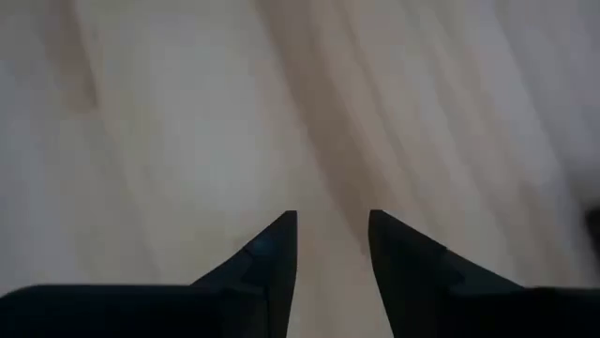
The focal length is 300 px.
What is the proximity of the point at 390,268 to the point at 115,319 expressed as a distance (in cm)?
6.8

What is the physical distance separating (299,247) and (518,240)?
133 mm

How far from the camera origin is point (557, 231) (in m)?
0.183

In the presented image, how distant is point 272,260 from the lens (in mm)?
68

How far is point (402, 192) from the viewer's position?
0.184 m

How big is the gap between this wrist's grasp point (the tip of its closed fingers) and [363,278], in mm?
86

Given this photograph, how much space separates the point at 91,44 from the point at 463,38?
235mm

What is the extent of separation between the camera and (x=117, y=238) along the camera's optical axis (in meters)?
0.177

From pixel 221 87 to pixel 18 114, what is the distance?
0.124m

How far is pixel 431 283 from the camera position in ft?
0.205

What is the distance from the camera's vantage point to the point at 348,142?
18.6cm

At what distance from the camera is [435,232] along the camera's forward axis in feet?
0.597

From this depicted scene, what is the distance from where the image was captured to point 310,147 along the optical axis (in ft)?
0.606

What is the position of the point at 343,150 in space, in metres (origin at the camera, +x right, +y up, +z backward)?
(0.025, 0.012, -0.185)

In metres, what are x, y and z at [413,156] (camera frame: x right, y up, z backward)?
(0.068, 0.008, -0.186)

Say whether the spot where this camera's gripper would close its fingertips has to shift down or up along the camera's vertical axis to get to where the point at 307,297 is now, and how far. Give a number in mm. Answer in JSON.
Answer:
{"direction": "down", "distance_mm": 56}

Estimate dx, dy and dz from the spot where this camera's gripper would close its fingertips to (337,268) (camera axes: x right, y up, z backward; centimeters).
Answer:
(1.0, -4.0, -6.9)

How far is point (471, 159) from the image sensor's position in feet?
0.611

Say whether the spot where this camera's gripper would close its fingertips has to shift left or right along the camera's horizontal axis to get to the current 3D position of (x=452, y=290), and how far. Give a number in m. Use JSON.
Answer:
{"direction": "right", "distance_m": 0.017}

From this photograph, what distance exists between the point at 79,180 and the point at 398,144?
194 millimetres

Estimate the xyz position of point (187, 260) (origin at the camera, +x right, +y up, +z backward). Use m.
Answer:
(-0.067, -0.053, -0.177)

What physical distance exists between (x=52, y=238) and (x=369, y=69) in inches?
8.47
